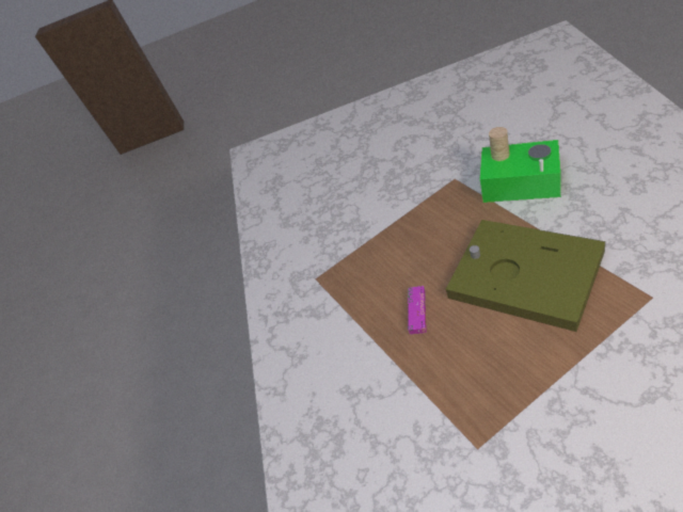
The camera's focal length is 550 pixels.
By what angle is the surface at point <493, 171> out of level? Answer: about 0 deg
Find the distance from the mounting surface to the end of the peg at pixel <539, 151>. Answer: about 0.8 cm
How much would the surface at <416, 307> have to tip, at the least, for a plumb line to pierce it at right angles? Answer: about 0 deg
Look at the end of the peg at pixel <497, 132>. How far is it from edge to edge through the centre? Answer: about 3.4 cm
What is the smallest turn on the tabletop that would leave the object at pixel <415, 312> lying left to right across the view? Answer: about 85 deg
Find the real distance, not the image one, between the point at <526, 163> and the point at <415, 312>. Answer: about 36.5 cm
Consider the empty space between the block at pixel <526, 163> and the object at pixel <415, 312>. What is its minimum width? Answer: about 23.8 cm
